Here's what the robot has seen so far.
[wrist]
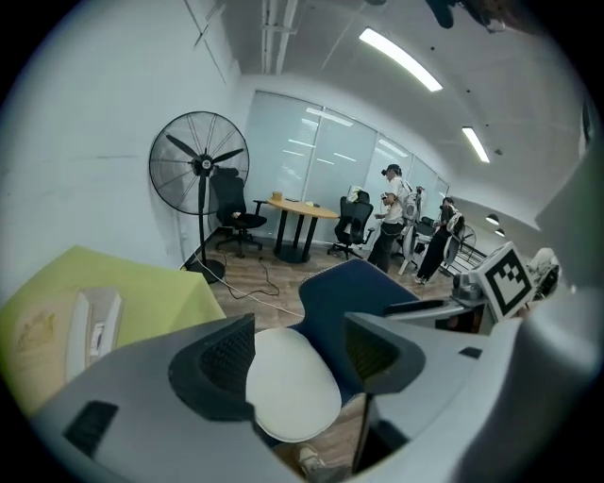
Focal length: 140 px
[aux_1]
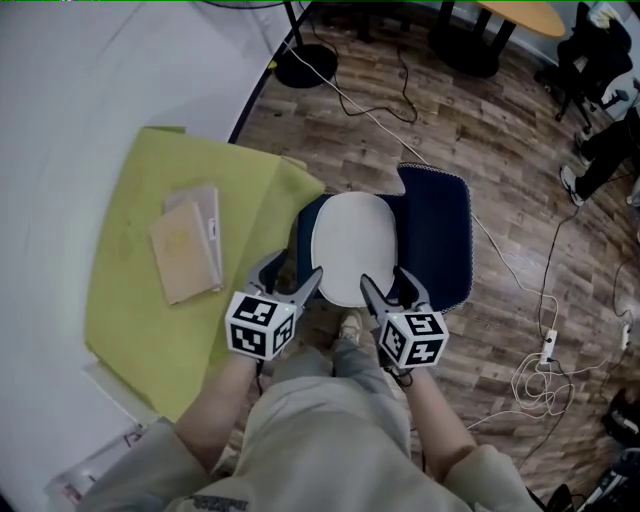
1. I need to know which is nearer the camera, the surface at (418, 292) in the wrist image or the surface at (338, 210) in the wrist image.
the surface at (418, 292) in the wrist image
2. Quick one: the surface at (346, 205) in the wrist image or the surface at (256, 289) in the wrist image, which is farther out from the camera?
the surface at (346, 205) in the wrist image
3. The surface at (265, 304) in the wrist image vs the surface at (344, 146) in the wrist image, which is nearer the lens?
the surface at (265, 304) in the wrist image
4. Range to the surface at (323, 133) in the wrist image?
2.22 m
